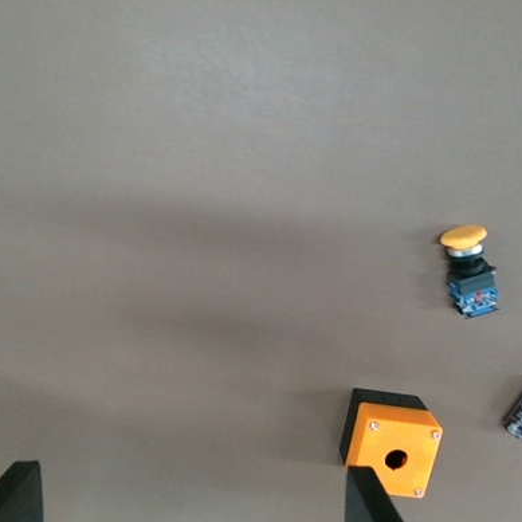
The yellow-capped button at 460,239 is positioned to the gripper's right.
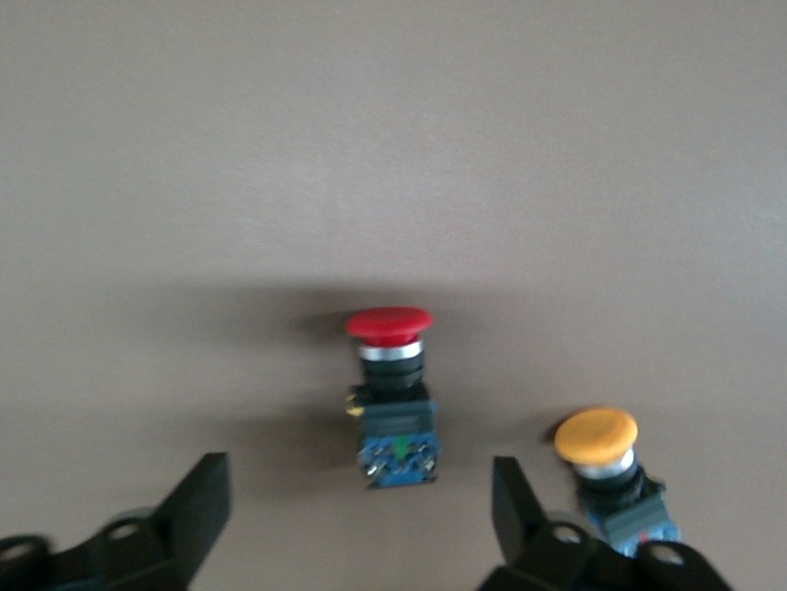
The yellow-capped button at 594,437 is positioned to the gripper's right.
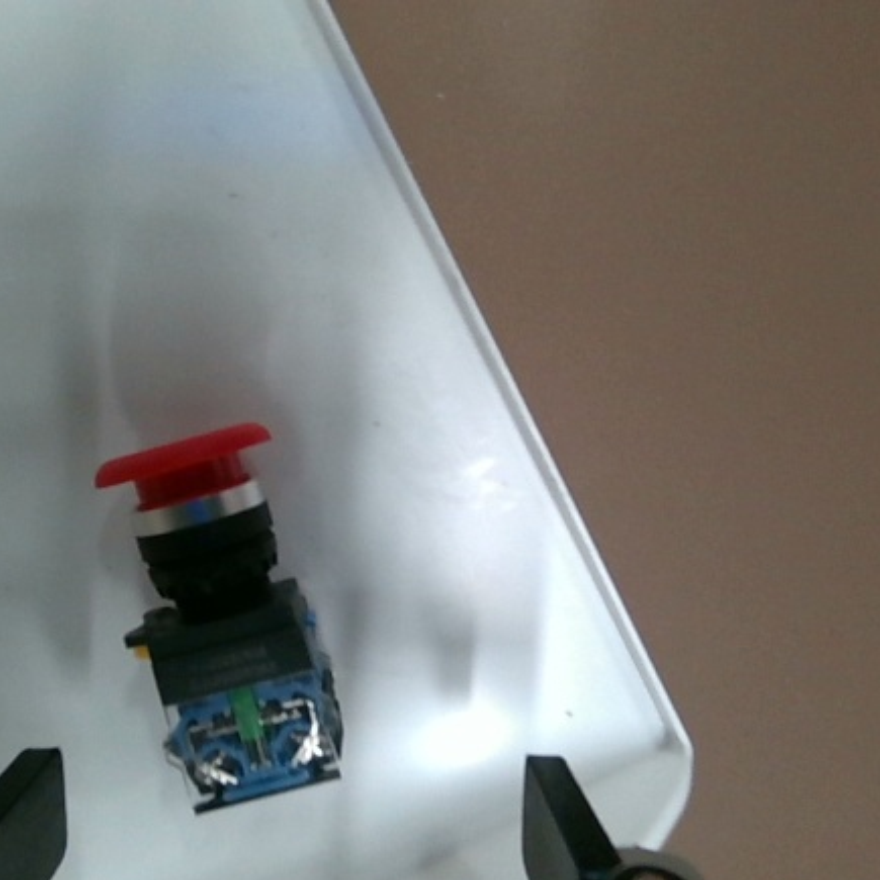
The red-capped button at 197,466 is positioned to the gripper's left.
